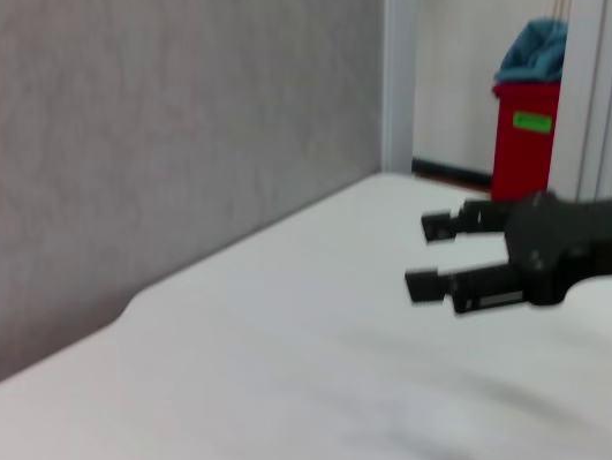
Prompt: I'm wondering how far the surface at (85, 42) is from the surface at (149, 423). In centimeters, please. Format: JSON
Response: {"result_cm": 28}

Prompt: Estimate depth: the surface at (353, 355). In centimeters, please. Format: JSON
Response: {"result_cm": 53}

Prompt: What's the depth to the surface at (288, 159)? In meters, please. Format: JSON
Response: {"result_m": 0.75}

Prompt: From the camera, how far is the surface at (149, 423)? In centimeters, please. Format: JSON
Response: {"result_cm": 46}

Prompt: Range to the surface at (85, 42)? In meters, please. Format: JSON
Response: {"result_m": 0.52}

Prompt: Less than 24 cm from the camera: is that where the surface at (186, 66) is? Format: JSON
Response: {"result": false}

